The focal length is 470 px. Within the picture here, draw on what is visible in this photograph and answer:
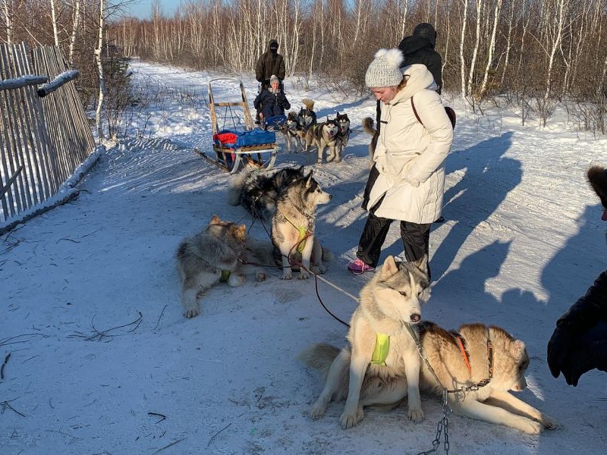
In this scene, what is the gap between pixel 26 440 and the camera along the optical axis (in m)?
2.28

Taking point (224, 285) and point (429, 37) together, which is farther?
point (429, 37)

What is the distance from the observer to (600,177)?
2006 mm

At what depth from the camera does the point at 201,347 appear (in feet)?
10.3

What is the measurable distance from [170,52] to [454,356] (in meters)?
42.8

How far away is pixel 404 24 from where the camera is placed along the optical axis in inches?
759

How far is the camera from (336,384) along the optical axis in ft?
8.31

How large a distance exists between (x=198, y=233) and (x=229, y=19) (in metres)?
33.7

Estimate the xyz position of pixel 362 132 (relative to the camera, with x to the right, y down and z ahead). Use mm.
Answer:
(1459, -2363, 11749)

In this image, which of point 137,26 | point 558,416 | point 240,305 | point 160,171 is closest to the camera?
point 558,416

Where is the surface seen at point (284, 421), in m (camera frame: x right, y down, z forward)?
(-0.10, 0.99, 2.41)

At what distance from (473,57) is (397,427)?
14092 mm

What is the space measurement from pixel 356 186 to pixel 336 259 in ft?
8.58

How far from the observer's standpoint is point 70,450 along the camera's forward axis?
7.32 feet

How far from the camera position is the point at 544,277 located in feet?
15.6

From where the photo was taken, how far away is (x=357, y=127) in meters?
12.3

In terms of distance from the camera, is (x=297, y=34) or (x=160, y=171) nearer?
(x=160, y=171)

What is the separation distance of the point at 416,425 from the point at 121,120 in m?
12.8

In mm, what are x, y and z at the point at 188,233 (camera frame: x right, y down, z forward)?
(-1259, 71, 5154)

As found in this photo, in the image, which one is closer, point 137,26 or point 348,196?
point 348,196

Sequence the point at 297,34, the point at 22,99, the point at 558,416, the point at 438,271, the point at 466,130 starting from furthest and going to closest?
the point at 297,34
the point at 466,130
the point at 22,99
the point at 438,271
the point at 558,416

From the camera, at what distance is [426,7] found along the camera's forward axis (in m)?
21.4

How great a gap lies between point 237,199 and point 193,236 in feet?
5.70
